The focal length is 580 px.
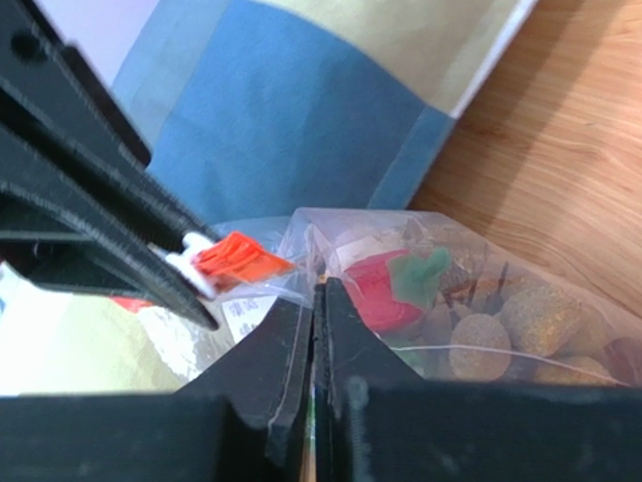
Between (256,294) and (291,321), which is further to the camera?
(256,294)

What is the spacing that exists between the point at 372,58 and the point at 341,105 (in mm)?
32

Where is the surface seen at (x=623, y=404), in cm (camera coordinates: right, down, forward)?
(1.8, 1.0, 3.4)

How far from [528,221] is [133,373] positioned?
253mm

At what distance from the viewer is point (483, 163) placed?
393 millimetres

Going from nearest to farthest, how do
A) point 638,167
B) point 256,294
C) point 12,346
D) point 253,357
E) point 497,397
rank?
point 497,397
point 253,357
point 256,294
point 638,167
point 12,346

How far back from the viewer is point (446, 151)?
41.7 cm

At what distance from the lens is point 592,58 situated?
0.365m

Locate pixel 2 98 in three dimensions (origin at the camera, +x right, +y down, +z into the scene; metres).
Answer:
(-0.080, -0.036, 0.143)

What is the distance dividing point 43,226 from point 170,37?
0.286 metres

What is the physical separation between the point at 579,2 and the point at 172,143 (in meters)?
0.287

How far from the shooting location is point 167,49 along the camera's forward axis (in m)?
0.402

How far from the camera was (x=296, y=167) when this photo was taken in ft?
1.086

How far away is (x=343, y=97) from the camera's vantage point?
1.082 ft

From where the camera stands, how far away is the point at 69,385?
1.180 ft

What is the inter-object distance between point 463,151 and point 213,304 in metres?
0.301

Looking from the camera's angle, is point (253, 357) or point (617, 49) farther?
point (617, 49)

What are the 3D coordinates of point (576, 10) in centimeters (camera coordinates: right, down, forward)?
(17.2, -15.6, 38.5)

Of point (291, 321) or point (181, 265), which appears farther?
point (181, 265)

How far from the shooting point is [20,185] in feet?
0.447

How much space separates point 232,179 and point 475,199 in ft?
0.536

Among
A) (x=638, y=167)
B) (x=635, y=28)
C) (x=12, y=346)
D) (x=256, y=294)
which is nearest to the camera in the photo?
(x=256, y=294)

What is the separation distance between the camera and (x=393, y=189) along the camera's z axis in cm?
34.9
